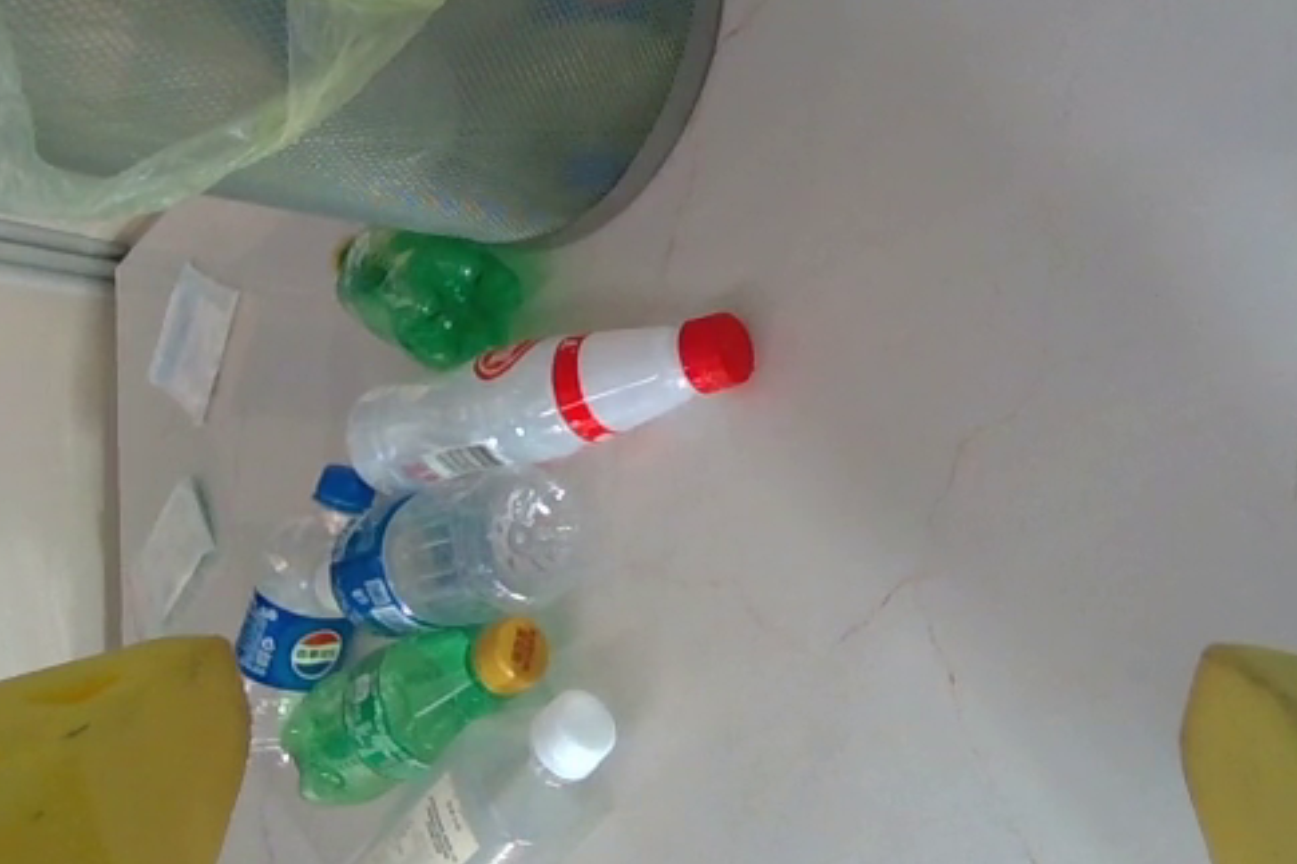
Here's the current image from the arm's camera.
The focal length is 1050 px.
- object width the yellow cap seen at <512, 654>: 31 mm
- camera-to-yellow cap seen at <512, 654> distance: 435 mm
